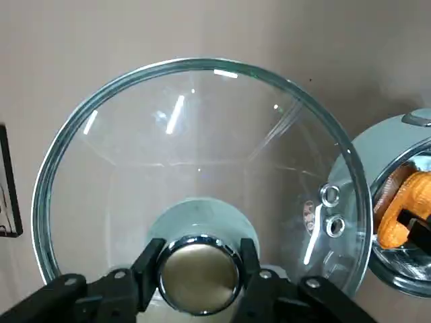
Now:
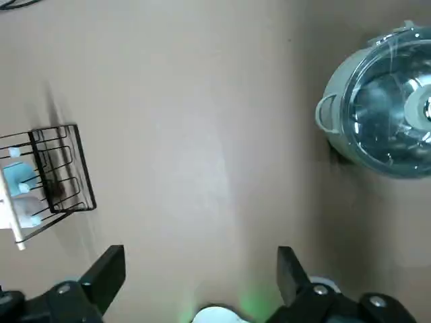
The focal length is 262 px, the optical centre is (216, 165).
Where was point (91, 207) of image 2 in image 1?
[16, 232]
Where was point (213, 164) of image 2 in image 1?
hidden
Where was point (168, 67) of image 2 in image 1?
hidden
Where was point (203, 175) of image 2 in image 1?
hidden
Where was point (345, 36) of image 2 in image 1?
[379, 91]
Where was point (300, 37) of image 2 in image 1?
[324, 79]
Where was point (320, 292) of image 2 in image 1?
on the gripper
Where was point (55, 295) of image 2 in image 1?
on the gripper
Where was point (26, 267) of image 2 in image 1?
out of view
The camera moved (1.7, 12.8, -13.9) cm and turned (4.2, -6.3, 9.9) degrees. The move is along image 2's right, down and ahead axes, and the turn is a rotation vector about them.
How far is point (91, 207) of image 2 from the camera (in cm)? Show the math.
In image 1: (16, 232)
Lens distortion: small
With the camera's turn undone = (16, 232) rotated by (-4.2, 6.3, -9.9) degrees = (69, 277)
Parallax in y = 277 - 207 = 70 px
Pixels from centre = 277 - 165 = 112 px
Depth = (focal length × move down - pixels from centre × move ahead) / parallax = (262 × 12.8 - 112 × (-13.9)) / 70 = (3353.6 - (-1556.8)) / 70 = 4910.4 / 70 = 70.1 cm
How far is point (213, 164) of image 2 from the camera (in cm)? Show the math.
In image 1: hidden, so can't triangulate
Estimated depth ≈ 62.8 cm
